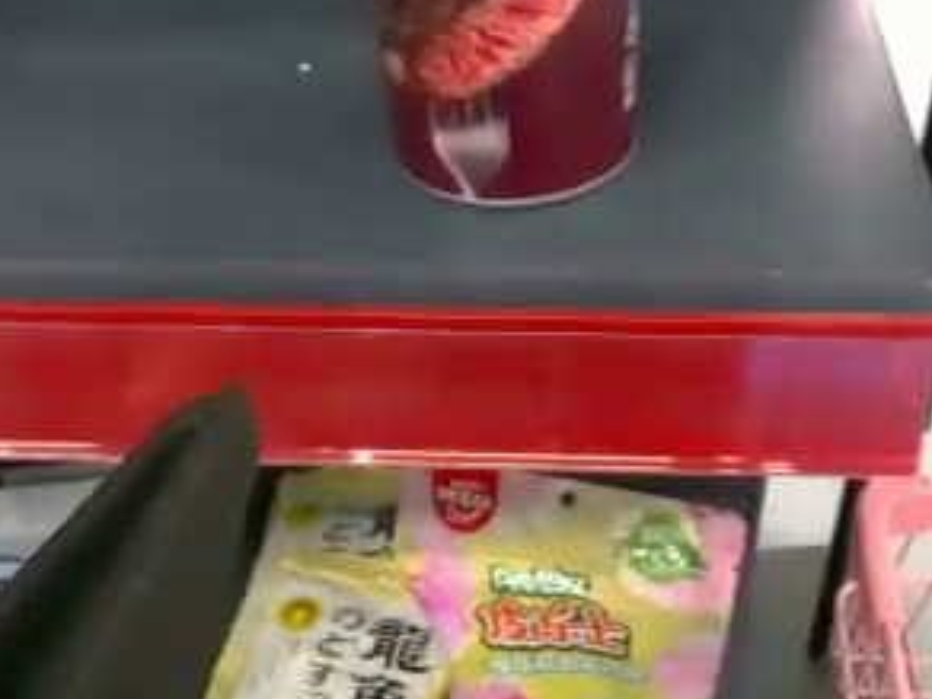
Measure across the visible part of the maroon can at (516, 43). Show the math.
Real size ≈ 6.0 cm
Opposite edges: (384, 43), (636, 43)
Apparent size = 636 − 384 = 252 px
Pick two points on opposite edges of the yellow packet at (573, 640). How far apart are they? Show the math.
Real size ≈ 14.8 cm
Opposite edges: (430, 613), (719, 669)
Apparent size = √((719 − 430)² + (669 − 613)²) = 294 px
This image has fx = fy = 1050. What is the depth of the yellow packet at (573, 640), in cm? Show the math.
Distance = focal length × real size ÷ apparent size = 1050 × 14.8 ÷ 294 = 52.9 cm
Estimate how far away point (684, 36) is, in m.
0.330
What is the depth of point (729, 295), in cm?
24.4
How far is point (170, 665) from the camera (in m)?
0.100
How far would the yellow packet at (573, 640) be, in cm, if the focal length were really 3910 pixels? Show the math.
Distance = focal length × real size ÷ apparent size = 3910 × 14.8 ÷ 294 = 196.8 cm
